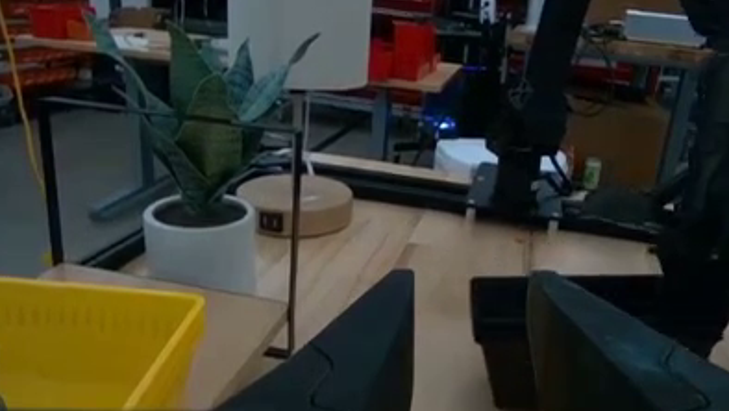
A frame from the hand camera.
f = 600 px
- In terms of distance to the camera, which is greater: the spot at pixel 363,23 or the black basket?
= spot at pixel 363,23
